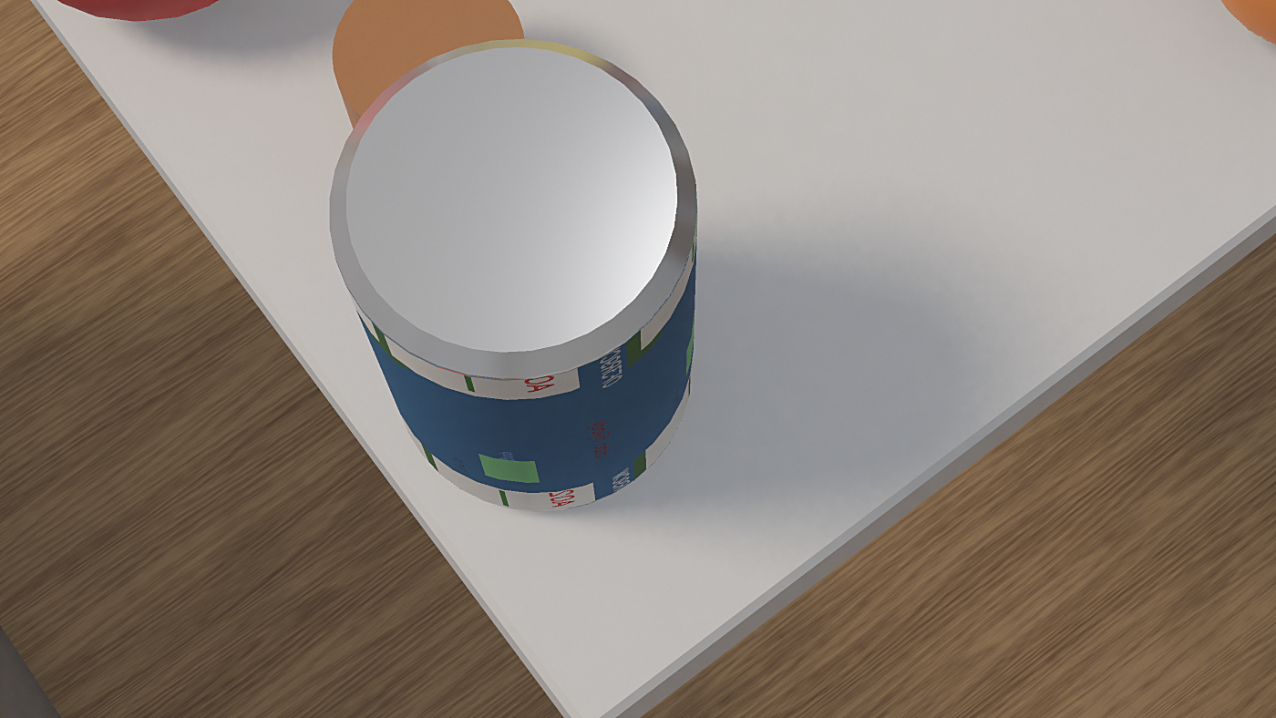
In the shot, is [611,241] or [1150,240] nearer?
[611,241]

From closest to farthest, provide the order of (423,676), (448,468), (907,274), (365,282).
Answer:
(365,282) < (448,468) < (907,274) < (423,676)

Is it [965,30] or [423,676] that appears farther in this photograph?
[423,676]

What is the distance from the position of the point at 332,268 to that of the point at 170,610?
82.8 centimetres

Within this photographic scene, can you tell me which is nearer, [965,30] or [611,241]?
[611,241]

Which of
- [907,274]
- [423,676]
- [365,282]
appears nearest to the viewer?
[365,282]

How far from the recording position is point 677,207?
40.1cm

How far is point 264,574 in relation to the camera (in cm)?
129.9

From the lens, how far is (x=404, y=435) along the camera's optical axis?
19.74 inches

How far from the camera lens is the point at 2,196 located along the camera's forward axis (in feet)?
4.556

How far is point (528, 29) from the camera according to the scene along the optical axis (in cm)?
53.8

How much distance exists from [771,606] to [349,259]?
156 millimetres

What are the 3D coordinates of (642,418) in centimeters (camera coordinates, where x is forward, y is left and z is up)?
(45.2, -0.1, -1.3)

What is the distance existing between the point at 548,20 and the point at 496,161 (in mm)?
143

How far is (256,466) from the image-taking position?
1.323 metres

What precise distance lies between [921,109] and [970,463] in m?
0.093

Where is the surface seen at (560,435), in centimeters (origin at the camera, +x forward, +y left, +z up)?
(43.3, 1.6, -1.6)

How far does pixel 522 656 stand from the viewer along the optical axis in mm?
496

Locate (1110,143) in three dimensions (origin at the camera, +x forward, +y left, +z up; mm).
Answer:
(524, -122, 56)

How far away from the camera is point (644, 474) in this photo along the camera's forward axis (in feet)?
1.631

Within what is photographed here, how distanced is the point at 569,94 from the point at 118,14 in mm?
156

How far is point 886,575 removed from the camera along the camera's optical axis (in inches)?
50.90

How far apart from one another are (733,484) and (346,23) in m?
0.148
